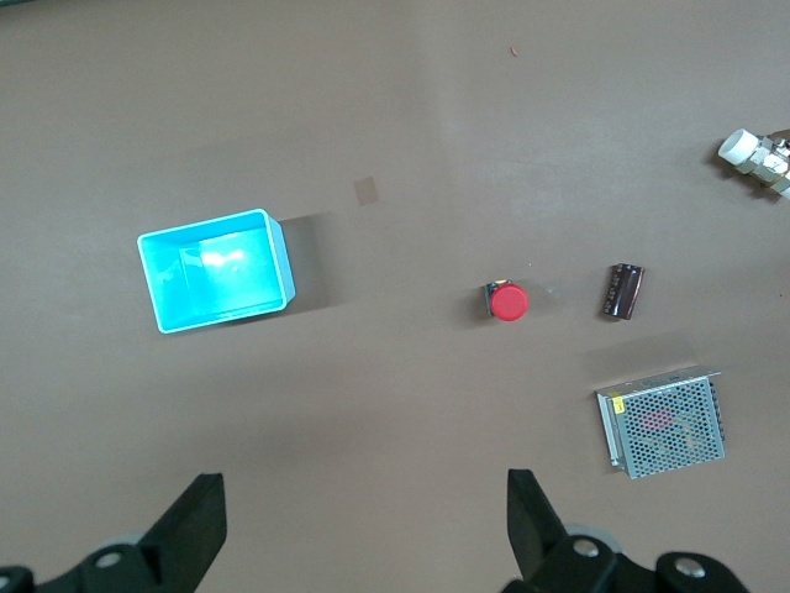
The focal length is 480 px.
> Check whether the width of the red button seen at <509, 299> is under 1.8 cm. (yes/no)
No
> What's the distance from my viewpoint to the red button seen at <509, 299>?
49.2 cm
